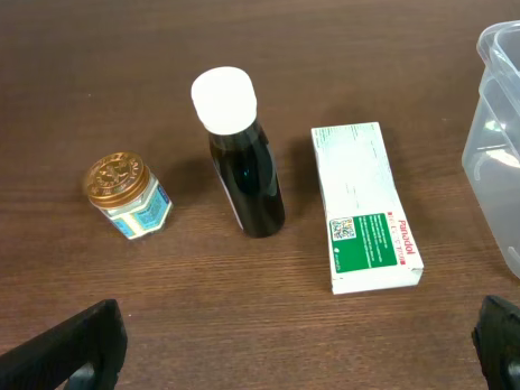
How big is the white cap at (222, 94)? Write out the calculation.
Physical size ≈ 3.4 cm
Opposite edges: (215, 69), (234, 132)
Size in the image = √((234 - 215)² + (132 - 69)²) = 66 px
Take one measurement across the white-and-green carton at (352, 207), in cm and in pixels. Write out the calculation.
Physical size ≈ 4.5 cm
Opposite edges: (325, 211), (399, 202)
Size in the image = √((399 - 325)² + (211 - 202)²) = 75 px
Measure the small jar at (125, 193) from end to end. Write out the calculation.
Physical size ≈ 5.9 cm
Opposite edges: (100, 159), (154, 231)
Size in the image = √((154 - 100)² + (231 - 159)²) = 90 px
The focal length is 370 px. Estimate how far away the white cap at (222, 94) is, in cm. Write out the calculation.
Depth = focal length × physical size / size in the image = 370 × 3.4 / 66 = 19.1 cm
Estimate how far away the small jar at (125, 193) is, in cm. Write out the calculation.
Depth = focal length × physical size / size in the image = 370 × 5.9 / 90 = 24.3 cm
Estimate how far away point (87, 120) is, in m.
0.350
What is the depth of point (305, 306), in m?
0.218
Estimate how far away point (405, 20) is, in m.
0.406
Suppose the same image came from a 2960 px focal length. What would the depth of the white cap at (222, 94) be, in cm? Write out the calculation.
Depth = focal length × physical size / size in the image = 2960 × 3.4 / 66 = 152.5 cm
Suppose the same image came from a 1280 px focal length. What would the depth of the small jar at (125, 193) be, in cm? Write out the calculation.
Depth = focal length × physical size / size in the image = 1280 × 5.9 / 90 = 83.9 cm
